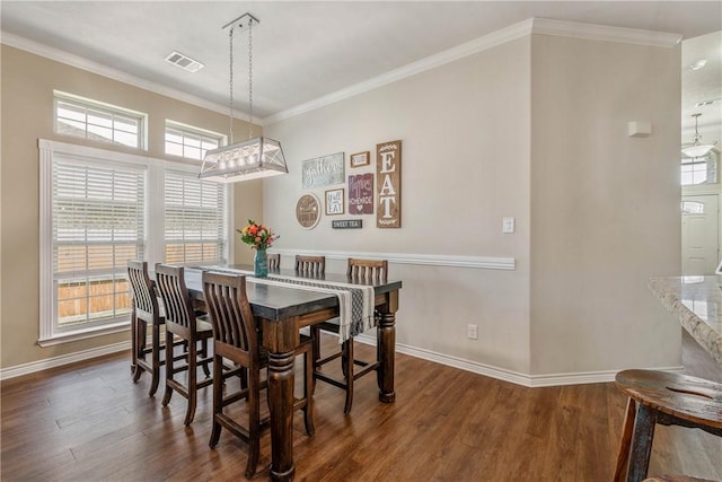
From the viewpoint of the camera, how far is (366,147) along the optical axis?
12.4 feet

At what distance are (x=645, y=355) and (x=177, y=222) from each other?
16.3 feet

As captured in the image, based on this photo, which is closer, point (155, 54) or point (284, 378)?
point (284, 378)

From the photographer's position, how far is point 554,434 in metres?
2.07

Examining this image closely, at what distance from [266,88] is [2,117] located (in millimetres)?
2343

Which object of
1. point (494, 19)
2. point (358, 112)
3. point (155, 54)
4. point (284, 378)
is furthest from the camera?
point (358, 112)

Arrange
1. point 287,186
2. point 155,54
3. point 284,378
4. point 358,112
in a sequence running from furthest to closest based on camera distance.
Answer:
point 287,186 > point 358,112 > point 155,54 > point 284,378

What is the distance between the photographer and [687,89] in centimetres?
385

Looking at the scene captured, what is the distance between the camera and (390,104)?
3572 millimetres

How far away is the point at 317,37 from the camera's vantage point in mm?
2912

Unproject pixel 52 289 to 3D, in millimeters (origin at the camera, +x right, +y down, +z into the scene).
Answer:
(-2881, 453, 3115)

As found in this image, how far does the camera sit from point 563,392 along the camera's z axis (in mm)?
2627

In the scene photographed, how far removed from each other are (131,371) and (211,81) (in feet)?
10.0

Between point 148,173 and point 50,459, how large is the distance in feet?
9.23

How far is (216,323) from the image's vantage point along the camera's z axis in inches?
78.4

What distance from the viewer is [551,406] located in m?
2.40

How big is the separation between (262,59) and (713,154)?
7027 mm

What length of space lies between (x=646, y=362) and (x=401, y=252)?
233 cm

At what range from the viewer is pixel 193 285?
241cm

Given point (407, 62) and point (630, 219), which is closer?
point (630, 219)

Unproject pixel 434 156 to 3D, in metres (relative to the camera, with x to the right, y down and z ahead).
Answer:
(0.72, -0.83, 3.26)

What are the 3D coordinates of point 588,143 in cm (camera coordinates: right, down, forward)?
(189, -81, 278)

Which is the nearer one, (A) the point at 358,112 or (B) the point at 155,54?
(B) the point at 155,54
